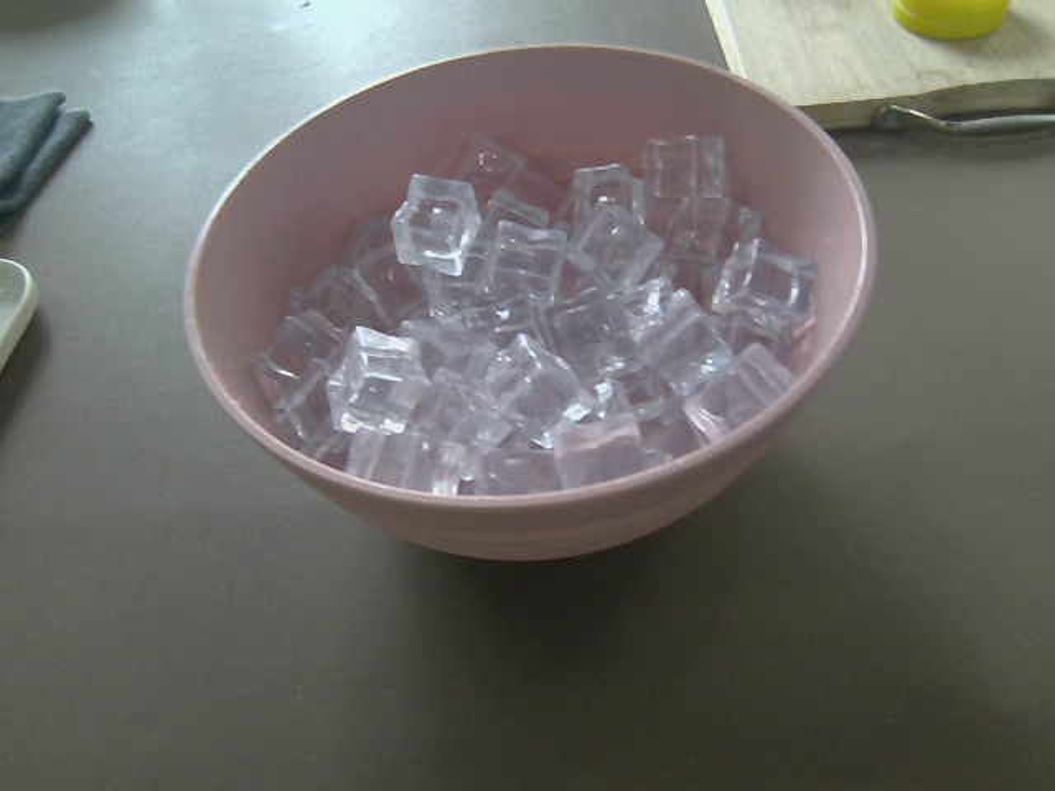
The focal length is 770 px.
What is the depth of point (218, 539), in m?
0.275
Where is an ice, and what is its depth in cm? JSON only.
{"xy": [437, 218], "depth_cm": 26.2}
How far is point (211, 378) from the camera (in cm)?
18.6
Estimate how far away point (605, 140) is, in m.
0.281
